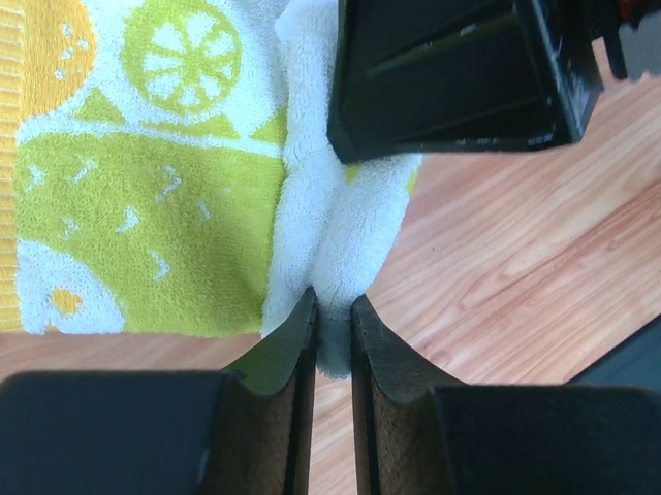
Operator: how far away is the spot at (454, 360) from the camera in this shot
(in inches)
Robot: 7.4 inches.
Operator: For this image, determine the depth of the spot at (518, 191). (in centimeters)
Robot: 17.9 centimeters.
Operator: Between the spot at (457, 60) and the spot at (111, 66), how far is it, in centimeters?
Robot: 9.9 centimeters.
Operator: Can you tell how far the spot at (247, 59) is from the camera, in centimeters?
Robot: 12.8 centimeters.
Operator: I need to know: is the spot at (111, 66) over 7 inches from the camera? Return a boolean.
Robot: False
